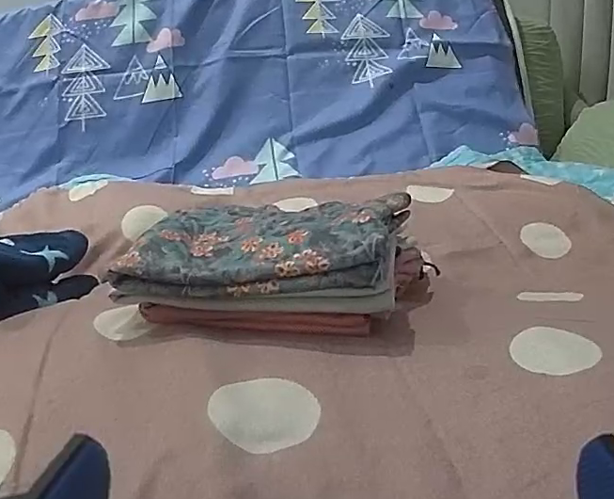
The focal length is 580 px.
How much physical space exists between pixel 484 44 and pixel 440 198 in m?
0.630

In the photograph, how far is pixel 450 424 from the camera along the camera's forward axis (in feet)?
1.017

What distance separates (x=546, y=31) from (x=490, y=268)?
3.140 feet

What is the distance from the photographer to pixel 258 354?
1.288 feet

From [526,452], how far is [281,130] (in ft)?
3.170

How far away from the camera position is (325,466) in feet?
0.949

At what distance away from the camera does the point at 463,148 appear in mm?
1127

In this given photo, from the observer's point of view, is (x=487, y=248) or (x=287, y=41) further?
(x=287, y=41)

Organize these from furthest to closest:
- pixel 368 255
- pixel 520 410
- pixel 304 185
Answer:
1. pixel 304 185
2. pixel 368 255
3. pixel 520 410

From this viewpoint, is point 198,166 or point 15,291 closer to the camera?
point 15,291

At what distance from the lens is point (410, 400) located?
33.5 cm

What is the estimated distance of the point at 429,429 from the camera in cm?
30.8

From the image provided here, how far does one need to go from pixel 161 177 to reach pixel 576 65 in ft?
3.332

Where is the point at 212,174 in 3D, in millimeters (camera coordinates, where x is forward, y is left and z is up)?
(1124, 186, 148)

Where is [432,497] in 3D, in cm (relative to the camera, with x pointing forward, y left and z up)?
(26.3, -6.2, -12.3)

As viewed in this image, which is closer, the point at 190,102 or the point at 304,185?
the point at 304,185

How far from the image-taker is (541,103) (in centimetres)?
125.1

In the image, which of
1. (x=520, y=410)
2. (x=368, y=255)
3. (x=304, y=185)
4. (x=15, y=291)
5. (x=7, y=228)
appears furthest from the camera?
(x=304, y=185)

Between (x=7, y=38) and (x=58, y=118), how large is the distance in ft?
0.827

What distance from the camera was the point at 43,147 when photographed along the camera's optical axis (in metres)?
1.100

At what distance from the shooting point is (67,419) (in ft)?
1.116

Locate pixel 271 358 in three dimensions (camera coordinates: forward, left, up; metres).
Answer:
(0.386, 0.024, -0.073)

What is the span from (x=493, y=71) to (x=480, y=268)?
77.4 centimetres
